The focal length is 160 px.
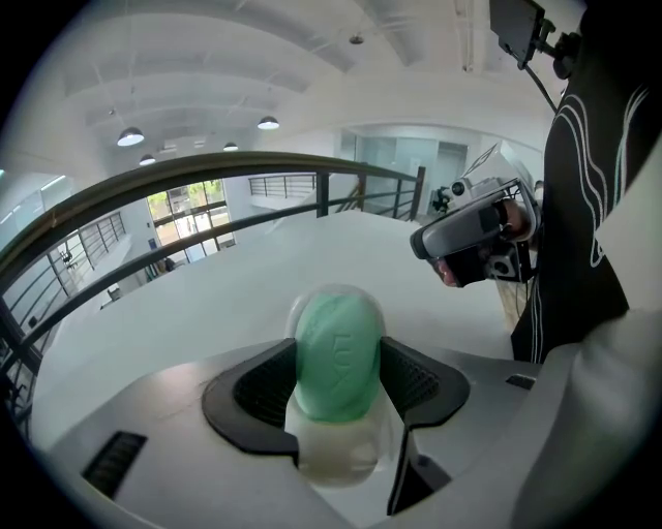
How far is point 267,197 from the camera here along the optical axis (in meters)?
6.286

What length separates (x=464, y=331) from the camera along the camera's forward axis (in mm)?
190

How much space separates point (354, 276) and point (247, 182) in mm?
7856

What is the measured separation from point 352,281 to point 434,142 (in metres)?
5.987

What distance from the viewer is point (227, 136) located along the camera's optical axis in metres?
4.480

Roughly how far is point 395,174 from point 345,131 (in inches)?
181.89

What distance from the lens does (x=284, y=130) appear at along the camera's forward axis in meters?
4.300

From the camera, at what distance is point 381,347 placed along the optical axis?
87mm

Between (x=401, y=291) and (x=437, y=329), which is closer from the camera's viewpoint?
(x=437, y=329)

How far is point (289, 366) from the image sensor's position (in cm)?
7.8

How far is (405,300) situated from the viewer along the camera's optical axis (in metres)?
0.255

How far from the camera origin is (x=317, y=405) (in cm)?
7.5

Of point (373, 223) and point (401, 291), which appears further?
point (373, 223)

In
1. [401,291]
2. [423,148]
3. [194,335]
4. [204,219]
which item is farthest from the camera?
[204,219]

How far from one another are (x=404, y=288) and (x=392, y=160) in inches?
237.00

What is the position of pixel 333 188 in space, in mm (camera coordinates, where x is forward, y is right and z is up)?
(3203, -5, 1636)

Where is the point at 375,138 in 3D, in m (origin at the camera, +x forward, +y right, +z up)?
(4.569, 1.492, 4.426)

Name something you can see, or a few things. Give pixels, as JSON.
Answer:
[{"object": "clear soap dish", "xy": [333, 462]}]
